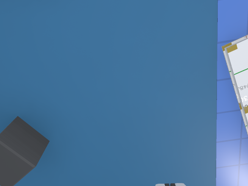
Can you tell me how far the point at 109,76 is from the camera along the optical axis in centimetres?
18.2

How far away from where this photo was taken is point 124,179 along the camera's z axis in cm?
22.6

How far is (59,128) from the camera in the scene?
201 mm

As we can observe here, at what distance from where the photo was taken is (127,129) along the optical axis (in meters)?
0.20

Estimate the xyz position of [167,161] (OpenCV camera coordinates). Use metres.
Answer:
(0.046, 0.072, 0.218)

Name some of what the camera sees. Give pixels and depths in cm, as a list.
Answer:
- block (14,153): 16.5 cm

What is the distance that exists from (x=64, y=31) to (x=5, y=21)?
4.6 cm

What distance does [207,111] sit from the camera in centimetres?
19.6

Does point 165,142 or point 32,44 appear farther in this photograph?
point 165,142

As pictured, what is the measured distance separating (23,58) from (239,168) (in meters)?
0.24

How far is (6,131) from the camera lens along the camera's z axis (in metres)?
0.17

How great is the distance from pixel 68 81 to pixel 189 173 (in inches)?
6.33

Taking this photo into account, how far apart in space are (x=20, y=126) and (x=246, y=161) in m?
0.23

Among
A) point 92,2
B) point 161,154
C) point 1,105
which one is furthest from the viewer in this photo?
point 161,154

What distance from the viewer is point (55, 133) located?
20.3cm

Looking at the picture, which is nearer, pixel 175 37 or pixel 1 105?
pixel 175 37

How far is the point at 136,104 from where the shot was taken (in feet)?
0.63

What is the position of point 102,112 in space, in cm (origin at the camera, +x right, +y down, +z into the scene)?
(-2.0, 1.8, 19.5)
